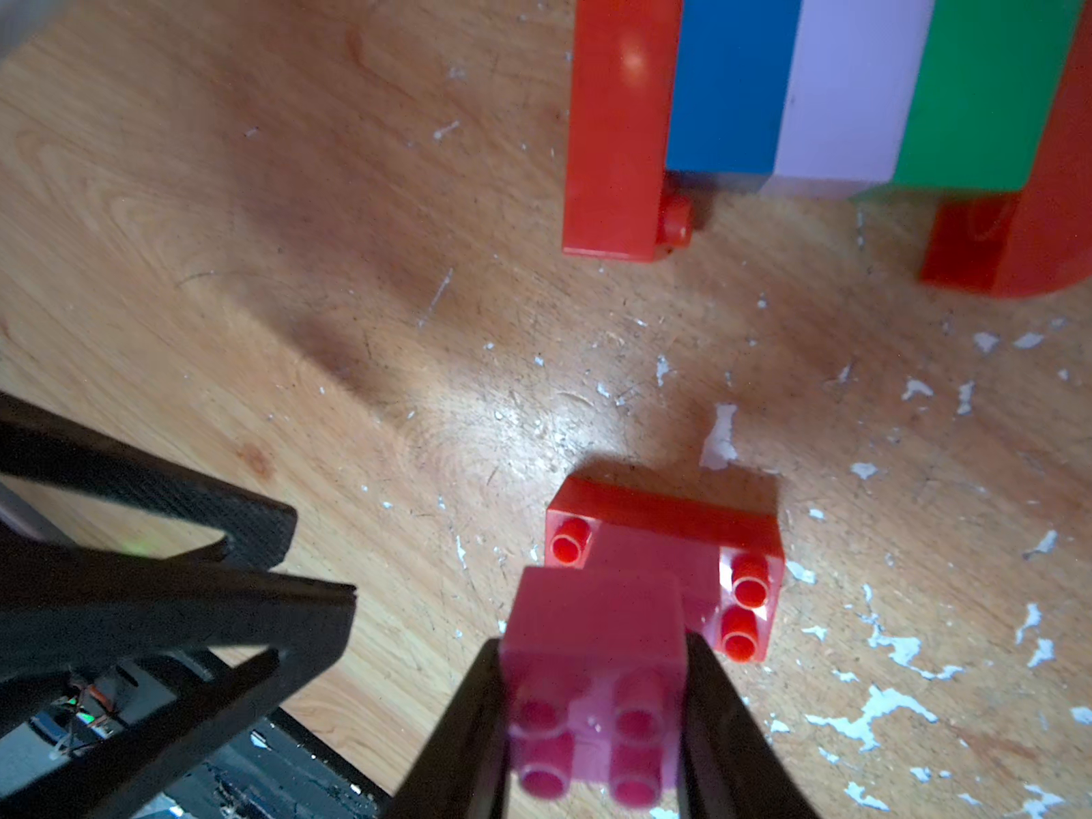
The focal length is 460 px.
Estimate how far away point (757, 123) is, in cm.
8.0
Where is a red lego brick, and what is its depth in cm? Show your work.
Location: (592, 650)
Opposite edges: (504, 682), (683, 692)
Apparent size = √((683 − 504)² + (692 − 682)²) = 179 px
True size ≈ 3.0 cm
Distance = focal length × true size ÷ apparent size = 460 × 3.0 ÷ 179 = 7.7 cm
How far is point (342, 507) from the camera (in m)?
0.176
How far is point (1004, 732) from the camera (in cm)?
13.5
